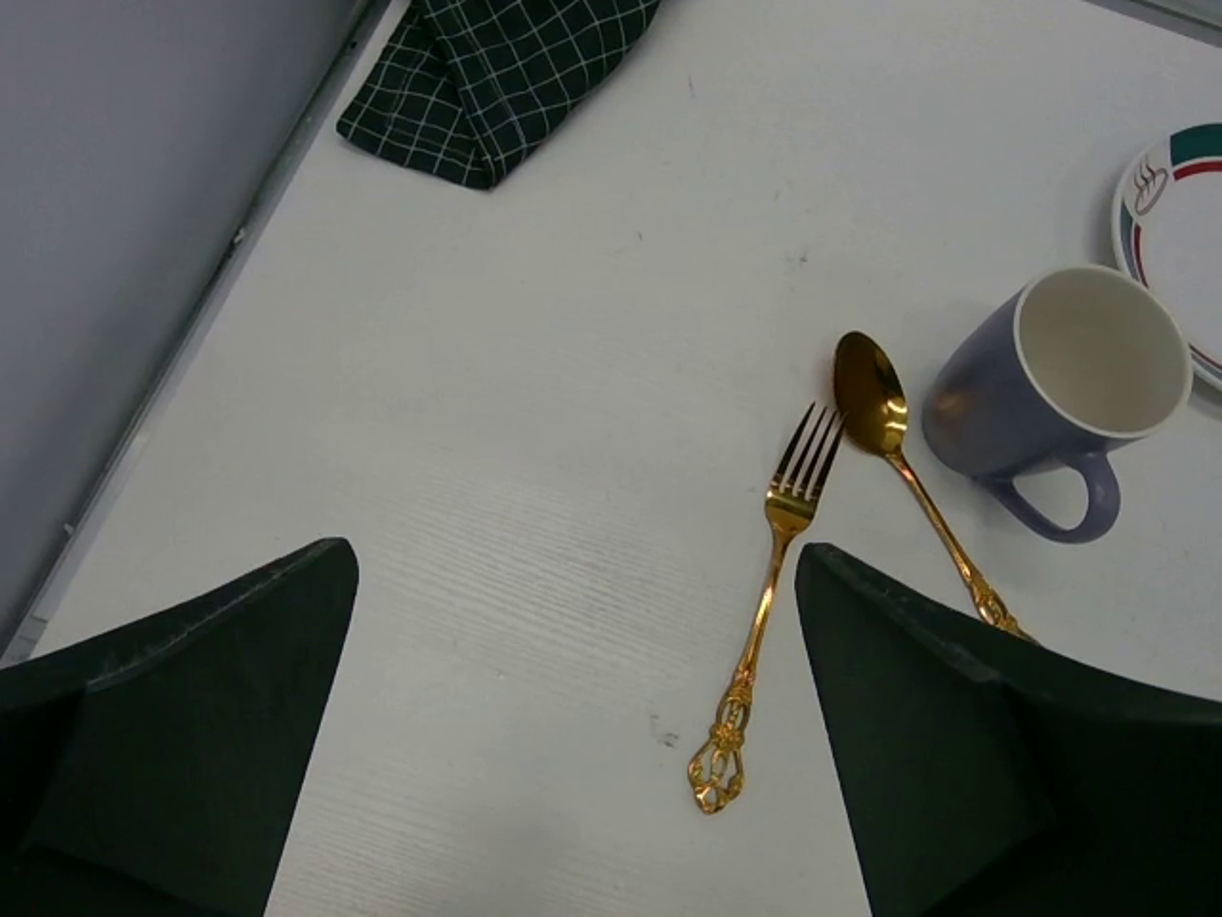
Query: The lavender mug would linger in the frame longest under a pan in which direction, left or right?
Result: right
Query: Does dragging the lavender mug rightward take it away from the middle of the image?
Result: yes
